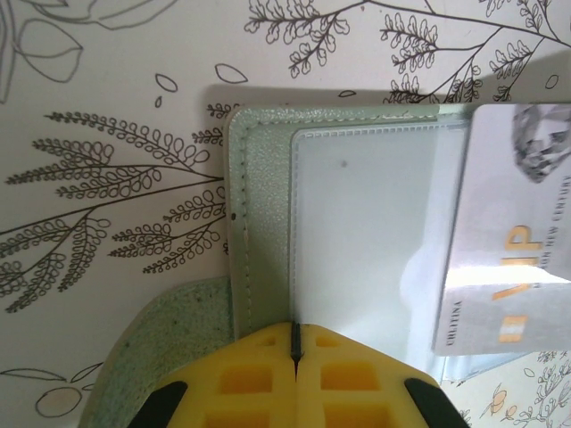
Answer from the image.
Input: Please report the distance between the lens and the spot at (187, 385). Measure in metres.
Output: 0.06 m.
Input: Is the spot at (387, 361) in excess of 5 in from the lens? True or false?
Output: False.
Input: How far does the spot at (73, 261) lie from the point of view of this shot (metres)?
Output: 0.07 m.
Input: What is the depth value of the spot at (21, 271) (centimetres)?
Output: 7 cm.
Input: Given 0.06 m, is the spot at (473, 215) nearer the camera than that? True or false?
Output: False.
